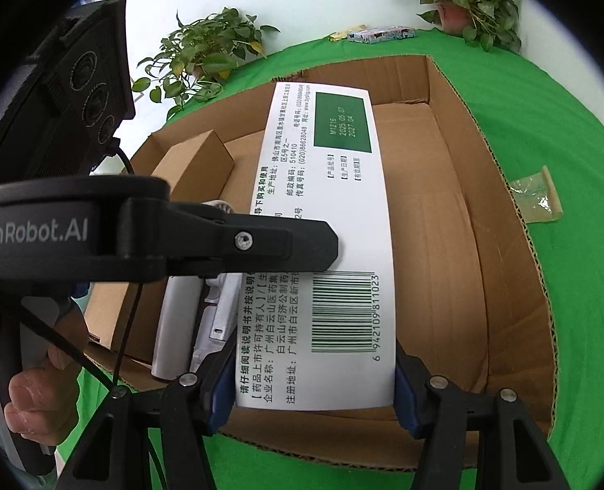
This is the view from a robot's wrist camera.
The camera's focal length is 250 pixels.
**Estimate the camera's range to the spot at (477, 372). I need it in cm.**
roughly 11.4 centimetres

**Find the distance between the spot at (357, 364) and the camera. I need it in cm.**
roughly 8.9 centimetres

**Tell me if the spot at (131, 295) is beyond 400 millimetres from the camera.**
no

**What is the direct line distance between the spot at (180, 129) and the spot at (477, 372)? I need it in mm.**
roughly 488 millimetres

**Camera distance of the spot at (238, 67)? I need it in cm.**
roughly 82.9 centimetres

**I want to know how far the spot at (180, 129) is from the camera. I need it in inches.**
roughly 14.2 inches

